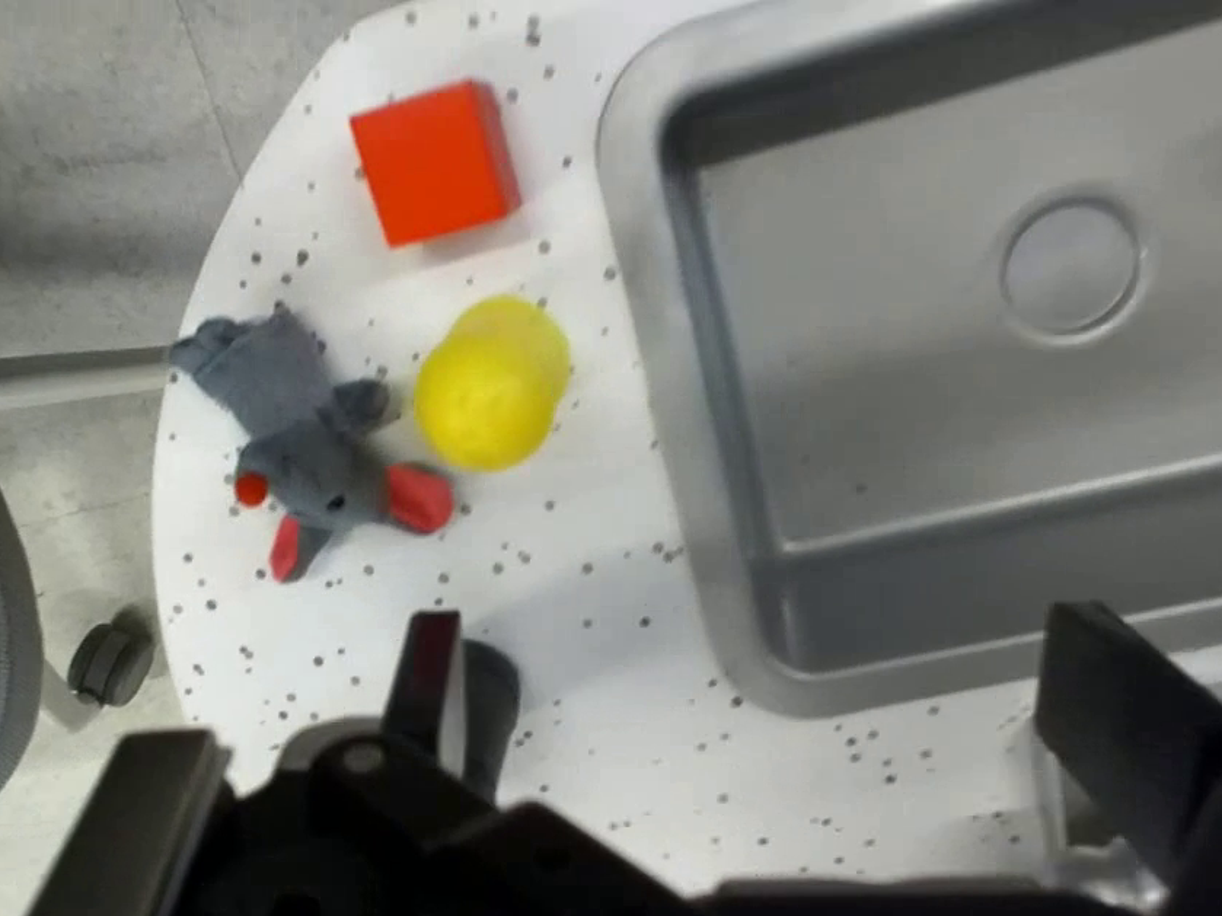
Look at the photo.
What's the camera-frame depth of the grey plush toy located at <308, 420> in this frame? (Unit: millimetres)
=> About 271 millimetres
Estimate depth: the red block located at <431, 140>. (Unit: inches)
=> About 9.3 inches
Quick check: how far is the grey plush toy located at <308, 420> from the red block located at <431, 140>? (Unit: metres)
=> About 0.077 metres
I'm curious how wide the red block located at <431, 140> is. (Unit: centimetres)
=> About 3.2 centimetres
